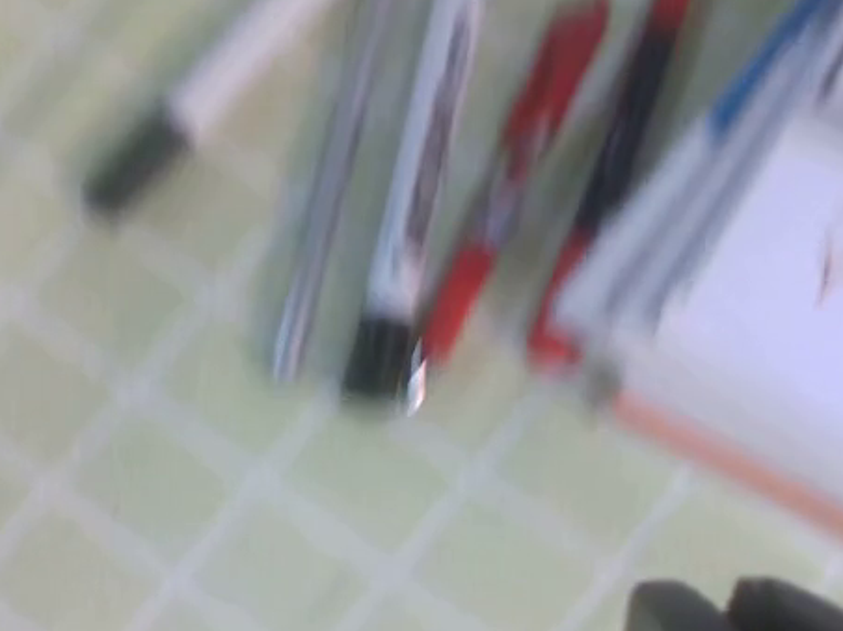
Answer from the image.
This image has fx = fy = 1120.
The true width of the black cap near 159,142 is 0.5 inches.
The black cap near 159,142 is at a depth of 13.1 inches.
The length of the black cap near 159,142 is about 1.4 inches.
